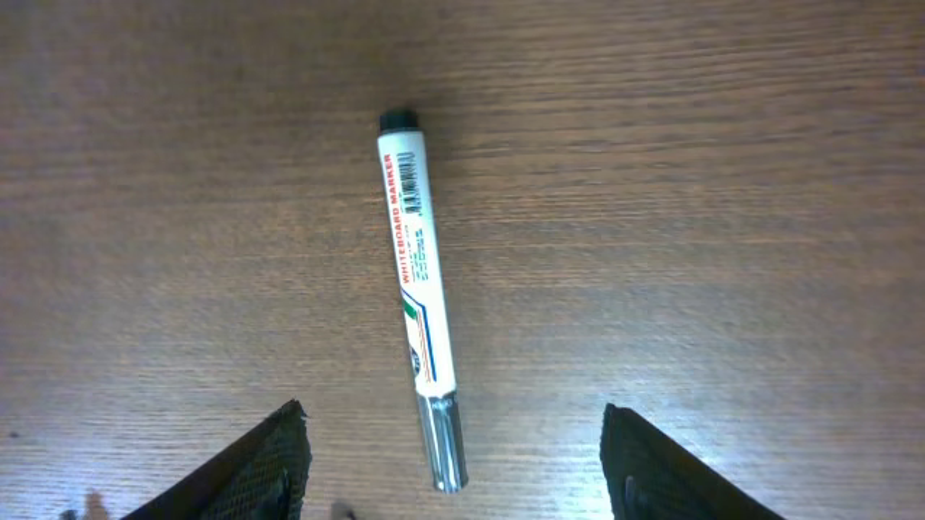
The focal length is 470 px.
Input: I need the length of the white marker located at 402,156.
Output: 14.1 centimetres.
